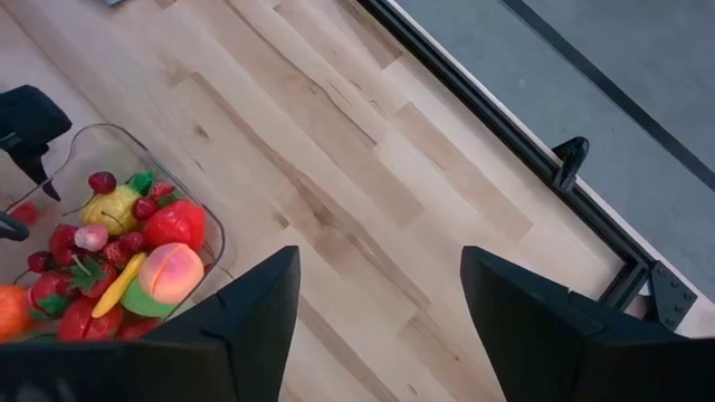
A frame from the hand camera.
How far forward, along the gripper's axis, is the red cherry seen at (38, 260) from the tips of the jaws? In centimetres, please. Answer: About 22.0 centimetres.
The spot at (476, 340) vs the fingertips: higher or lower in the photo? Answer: In the photo, the spot at (476, 340) appears lower than the fingertips.
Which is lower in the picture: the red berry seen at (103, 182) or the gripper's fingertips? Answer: In the picture, the gripper's fingertips appear lower than the red berry seen at (103, 182).
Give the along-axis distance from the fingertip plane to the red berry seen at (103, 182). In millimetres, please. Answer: Close to 243 millimetres.
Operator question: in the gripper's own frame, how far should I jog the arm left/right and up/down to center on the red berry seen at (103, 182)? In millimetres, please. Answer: In the end effector's frame, pointing the fingers straight at the red berry seen at (103, 182) calls for a shift of 259 millimetres left and 53 millimetres down.
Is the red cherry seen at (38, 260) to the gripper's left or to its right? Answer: Going by the photo, left.
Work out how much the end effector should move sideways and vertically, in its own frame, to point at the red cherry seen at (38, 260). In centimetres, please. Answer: It's 32.7 centimetres left and 12.7 centimetres down in the gripper's frame.
